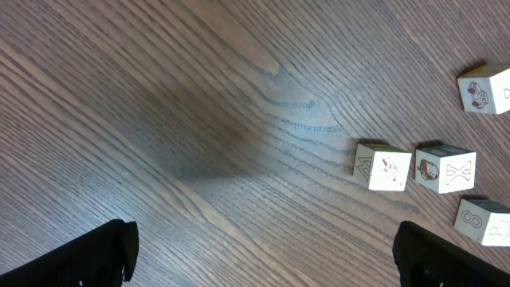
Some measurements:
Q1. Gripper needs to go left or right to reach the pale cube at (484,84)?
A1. Right for the pale cube at (484,84).

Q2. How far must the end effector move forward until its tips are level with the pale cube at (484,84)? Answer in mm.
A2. 124mm from the fingertips.

